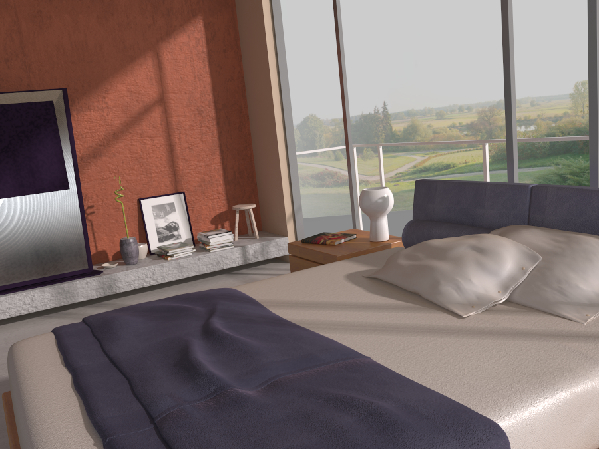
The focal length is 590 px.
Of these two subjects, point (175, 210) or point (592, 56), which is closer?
point (592, 56)

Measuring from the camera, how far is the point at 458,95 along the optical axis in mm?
21405

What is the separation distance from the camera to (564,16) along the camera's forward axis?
20365 mm

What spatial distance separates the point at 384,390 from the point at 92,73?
15.1ft

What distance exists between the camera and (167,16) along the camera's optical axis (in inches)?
222

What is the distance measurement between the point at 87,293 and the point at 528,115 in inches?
768

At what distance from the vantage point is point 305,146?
22676 millimetres

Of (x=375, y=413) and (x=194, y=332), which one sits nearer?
(x=375, y=413)

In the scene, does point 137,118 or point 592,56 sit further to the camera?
point 137,118

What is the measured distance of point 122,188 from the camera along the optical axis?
5.21m

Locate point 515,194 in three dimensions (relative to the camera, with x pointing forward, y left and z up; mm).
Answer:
(2924, -1064, 147)

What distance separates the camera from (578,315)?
2139 millimetres

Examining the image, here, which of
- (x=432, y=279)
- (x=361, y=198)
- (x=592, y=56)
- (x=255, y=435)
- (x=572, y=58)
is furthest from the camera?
(x=572, y=58)

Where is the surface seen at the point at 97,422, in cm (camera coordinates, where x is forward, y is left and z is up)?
(168, 58, -57)

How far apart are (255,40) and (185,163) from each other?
4.52ft

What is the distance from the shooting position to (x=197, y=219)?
19.6 ft

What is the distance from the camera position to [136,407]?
5.78ft

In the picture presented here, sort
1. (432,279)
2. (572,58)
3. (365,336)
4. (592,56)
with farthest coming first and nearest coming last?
(572,58)
(592,56)
(432,279)
(365,336)

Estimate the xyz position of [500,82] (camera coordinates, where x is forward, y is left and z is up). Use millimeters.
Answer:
(21093, -7128, 5041)

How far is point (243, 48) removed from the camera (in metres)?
5.97

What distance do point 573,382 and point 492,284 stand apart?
2.48 ft

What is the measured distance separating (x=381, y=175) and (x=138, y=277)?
2494mm

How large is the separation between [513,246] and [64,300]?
374 cm
